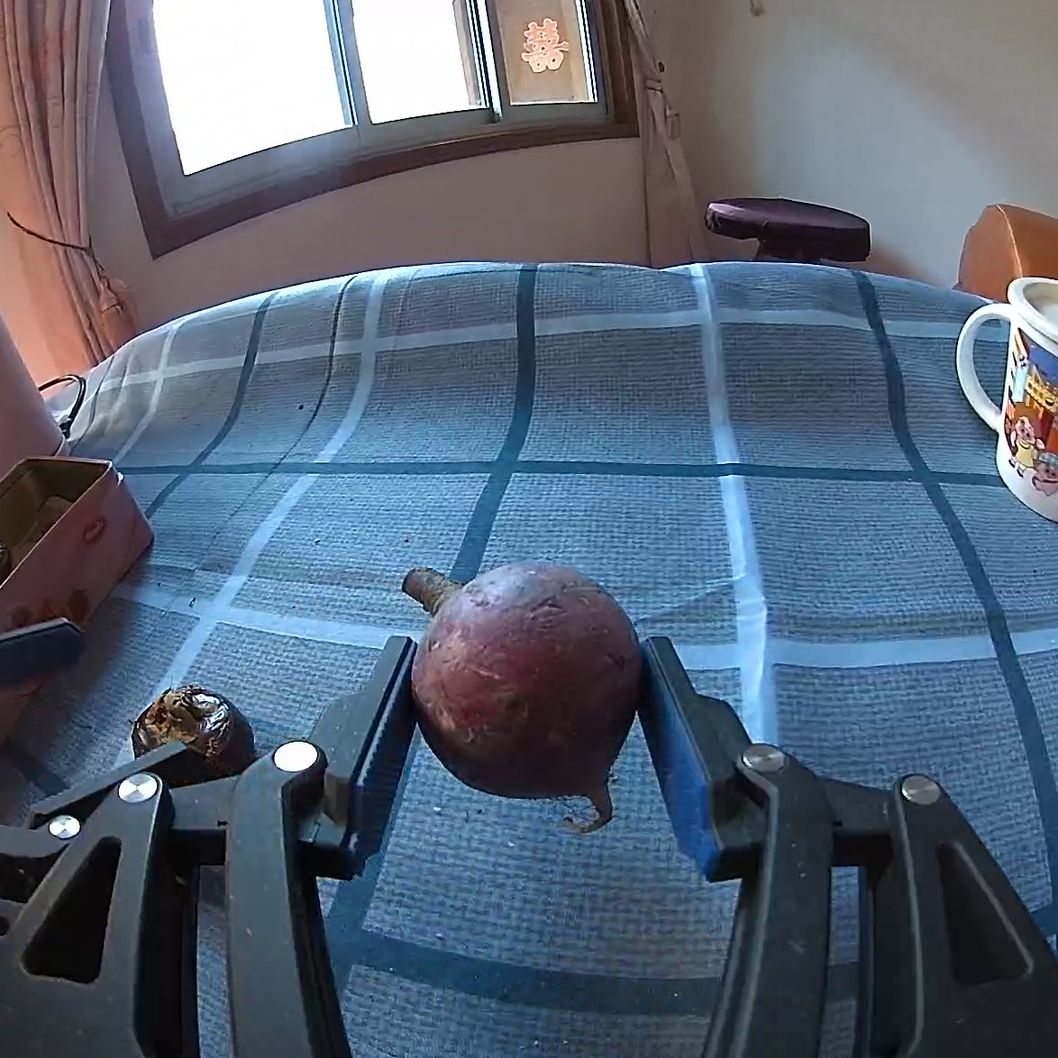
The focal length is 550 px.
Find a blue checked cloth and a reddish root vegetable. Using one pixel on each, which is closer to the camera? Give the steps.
Blue checked cloth: pixel (761, 450), depth ~ 24.9 cm
Reddish root vegetable: pixel (530, 665), depth ~ 9.1 cm
Compare the depths: 9.1 < 24.9
Answer: reddish root vegetable
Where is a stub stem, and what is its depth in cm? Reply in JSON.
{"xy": [430, 588], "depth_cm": 12.7}
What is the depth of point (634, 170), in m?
1.912
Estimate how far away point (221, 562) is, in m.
0.233
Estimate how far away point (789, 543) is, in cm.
19.8
